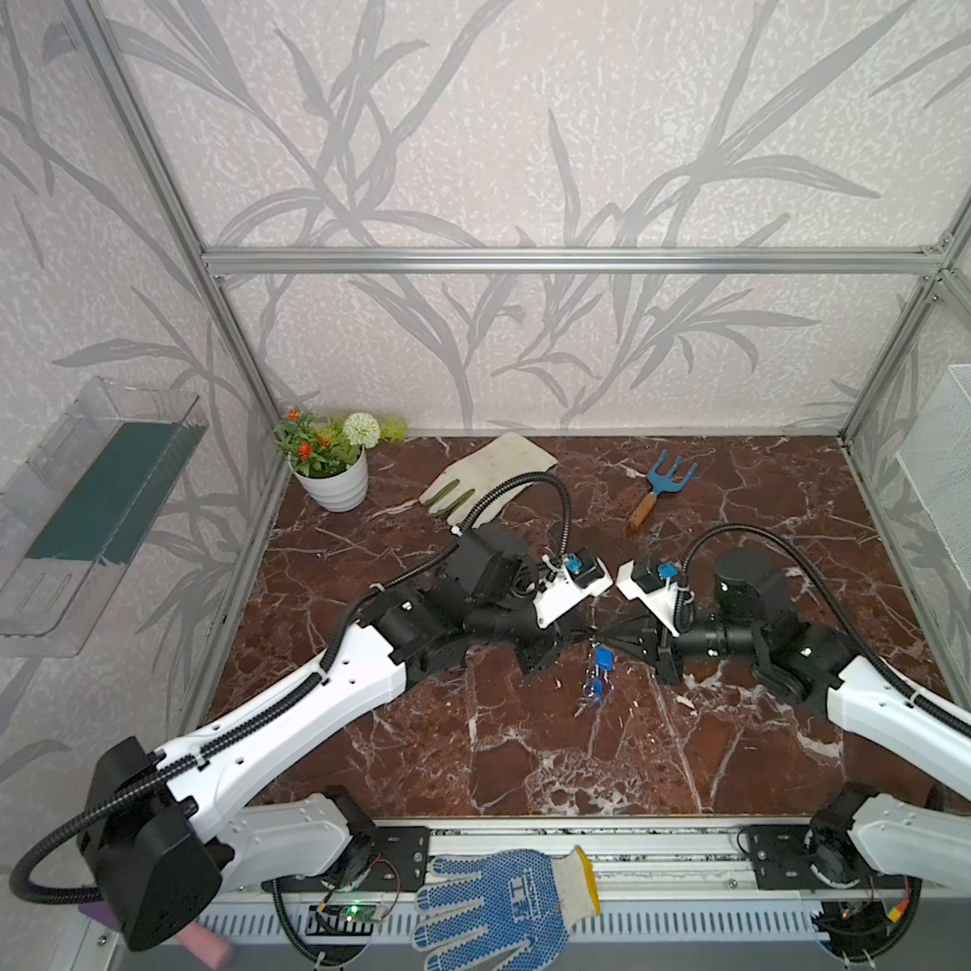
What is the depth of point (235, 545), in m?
1.108
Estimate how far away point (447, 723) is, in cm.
86.5
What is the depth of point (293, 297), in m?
1.040
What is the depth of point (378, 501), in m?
1.135
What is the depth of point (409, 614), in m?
0.541
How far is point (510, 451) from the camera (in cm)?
121.1
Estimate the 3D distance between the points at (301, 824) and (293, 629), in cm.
42.9
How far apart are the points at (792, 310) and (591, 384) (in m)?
0.392
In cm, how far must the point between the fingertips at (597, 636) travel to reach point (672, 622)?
11.6
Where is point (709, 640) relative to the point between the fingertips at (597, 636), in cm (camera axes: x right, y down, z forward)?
11.5, -1.5, -7.6
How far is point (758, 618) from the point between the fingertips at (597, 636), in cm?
20.2
